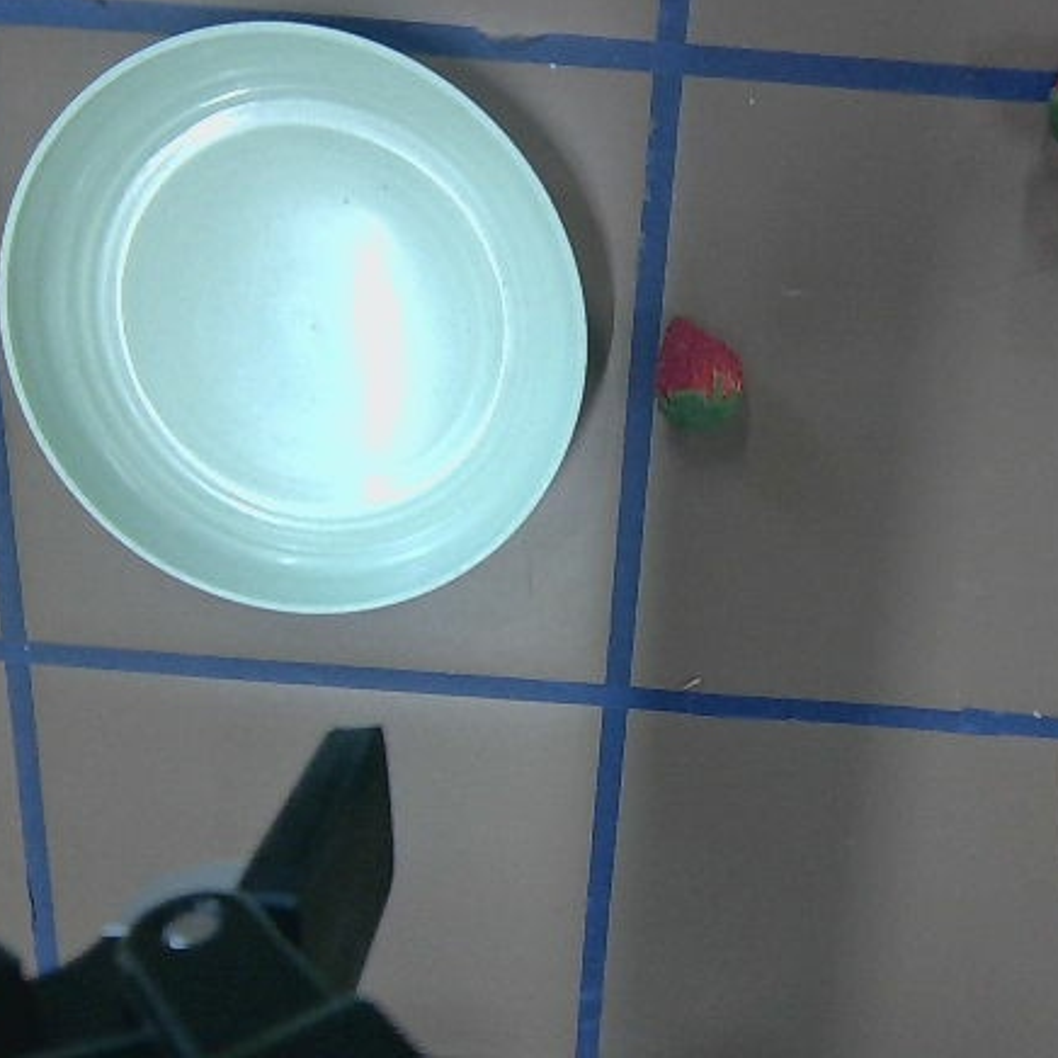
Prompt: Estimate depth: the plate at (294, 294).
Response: It's about 0.394 metres away.

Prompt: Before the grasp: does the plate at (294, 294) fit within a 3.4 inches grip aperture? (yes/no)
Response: No.

